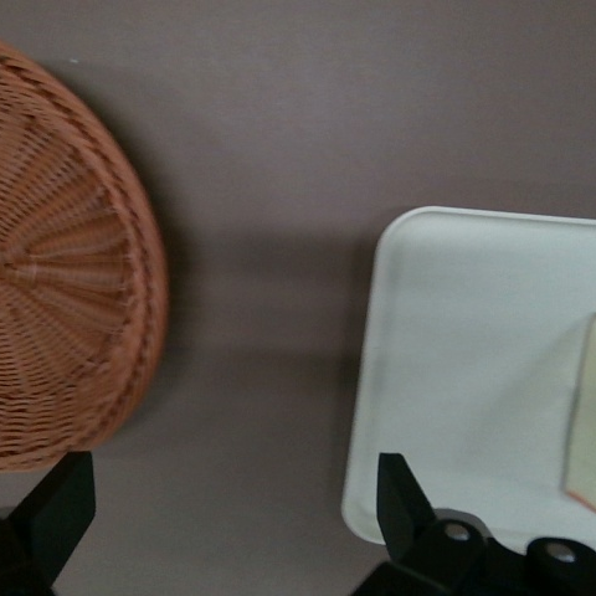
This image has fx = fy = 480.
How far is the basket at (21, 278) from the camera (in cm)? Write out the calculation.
Actual span ≈ 27.1 cm
Edges: (21, 55), (21, 468)
Span in the image = 468 - 55 = 413 px
Depth = focal length · actual span / span in the image = 480 · 27.1 / 413 = 31.5 cm
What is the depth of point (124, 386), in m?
0.311
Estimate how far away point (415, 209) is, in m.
0.317
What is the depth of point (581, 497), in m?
0.353
